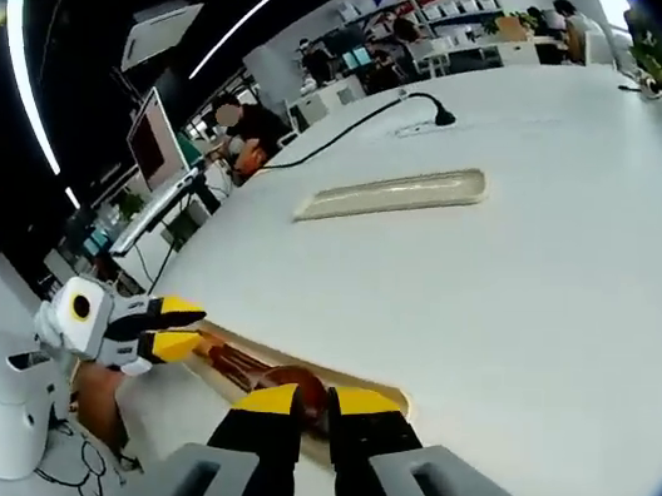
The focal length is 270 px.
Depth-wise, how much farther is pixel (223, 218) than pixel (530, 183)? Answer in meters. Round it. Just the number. 0.35
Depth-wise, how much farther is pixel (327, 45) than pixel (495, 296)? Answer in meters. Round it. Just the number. 3.04
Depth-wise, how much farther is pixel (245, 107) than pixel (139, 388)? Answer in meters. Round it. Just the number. 1.92
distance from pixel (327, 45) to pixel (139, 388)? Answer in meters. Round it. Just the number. 4.44
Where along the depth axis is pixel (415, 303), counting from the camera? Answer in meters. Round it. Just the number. 0.17
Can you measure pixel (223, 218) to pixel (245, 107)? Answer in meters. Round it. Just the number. 2.12
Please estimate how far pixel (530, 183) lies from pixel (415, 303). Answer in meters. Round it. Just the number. 0.17
